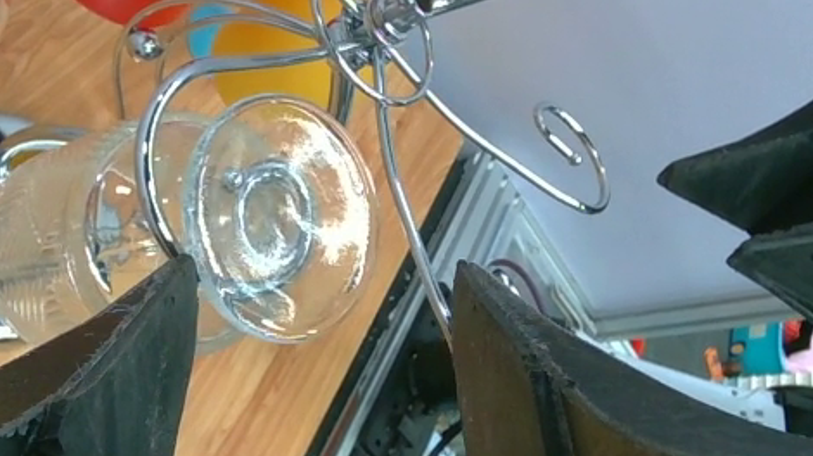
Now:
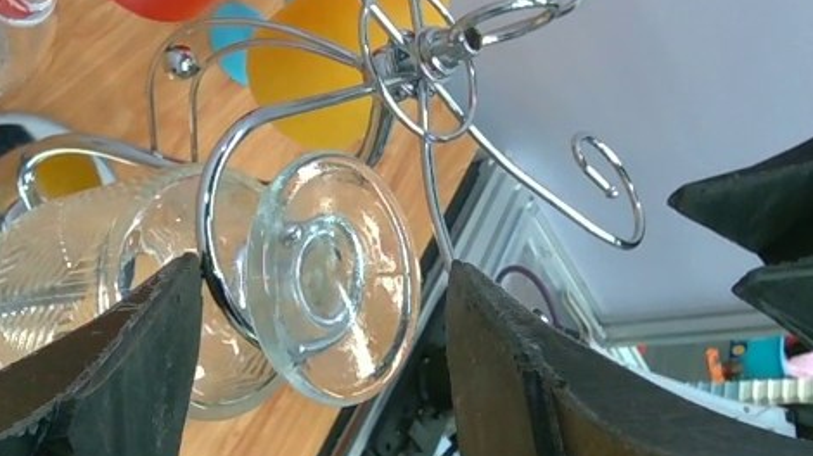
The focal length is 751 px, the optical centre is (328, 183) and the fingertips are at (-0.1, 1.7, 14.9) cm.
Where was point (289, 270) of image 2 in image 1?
[233, 213]
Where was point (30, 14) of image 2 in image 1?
out of view
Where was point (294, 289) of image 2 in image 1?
[239, 232]
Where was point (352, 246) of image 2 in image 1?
[298, 186]
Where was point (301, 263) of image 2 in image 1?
[245, 206]
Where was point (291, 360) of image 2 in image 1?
[232, 300]
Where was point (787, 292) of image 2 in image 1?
[782, 262]
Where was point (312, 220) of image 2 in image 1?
[257, 164]
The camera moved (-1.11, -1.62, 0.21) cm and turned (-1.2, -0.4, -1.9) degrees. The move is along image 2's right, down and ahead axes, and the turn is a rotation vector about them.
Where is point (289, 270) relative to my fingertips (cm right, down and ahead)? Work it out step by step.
Same point in image 1: (233, 213)
Lens distortion: small
Corrected for the turn = (233, 213) rotated by (1.2, 0.4, 1.9) degrees = (238, 194)
Shift in y = 194 − 270 = -76 px
Pixels from centre = 194 − 183 = 11 px
Depth = (focal length × move down − pixels from centre × move ahead) ÷ shift = (751 × (-1.62) − 11 × 0.21) ÷ (-76) = (-1216.62 − 2.31) ÷ (-76) = -1218.93 ÷ (-76) = 16.0 cm
Right of the camera = (x − centre x) × depth ÷ focal length = (289 − 328) × 16.0 ÷ 751 = -0.8 cm
Down from the camera = (y − centre y) × depth ÷ focal length = (270 − 183) × 16.0 ÷ 751 = 1.9 cm
Offset = (right, down, depth) − fingertips = (-0.8, 1.9, 16.0) − (-0.1, 1.7, 14.9) = (-0.7, 0.2, 1.1) cm
Between the fingers? maybe
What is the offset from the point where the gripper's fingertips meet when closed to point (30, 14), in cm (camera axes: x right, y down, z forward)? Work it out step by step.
Same point in image 1: out of view, so can't triangulate
Depth by eye ≈ 25.0 cm
Right of the camera = (x − centre x) × depth ÷ focal length = (30 − 328) × 25.0 ÷ 751 = -9.9 cm
Down from the camera = (y − centre y) × depth ÷ focal length = (14 − 183) × 25.0 ÷ 751 = -5.6 cm
Offset = (right, down, depth) − fingertips = (-9.9, -5.6, 25.0) − (-0.1, 1.7, 14.9) = (-9.8, -7.3, 10.1) cm
Between the fingers? no
